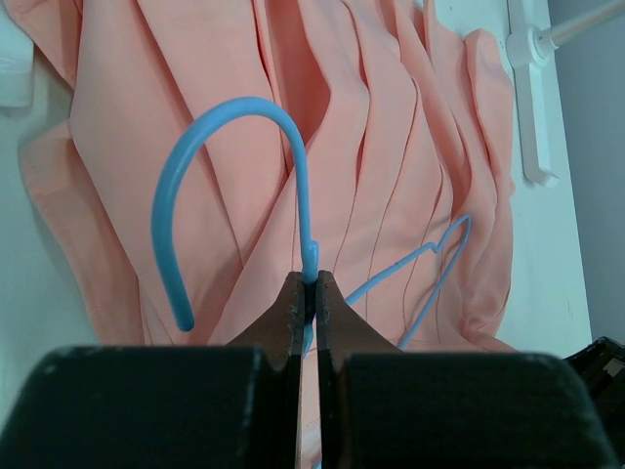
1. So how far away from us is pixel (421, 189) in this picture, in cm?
28.7 centimetres
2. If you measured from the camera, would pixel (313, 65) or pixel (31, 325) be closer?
Pixel (31, 325)
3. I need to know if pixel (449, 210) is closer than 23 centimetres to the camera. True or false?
False
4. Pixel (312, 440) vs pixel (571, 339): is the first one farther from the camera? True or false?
False
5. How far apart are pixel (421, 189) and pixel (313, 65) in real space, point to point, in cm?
12.5 centimetres
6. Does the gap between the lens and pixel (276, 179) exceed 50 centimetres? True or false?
False
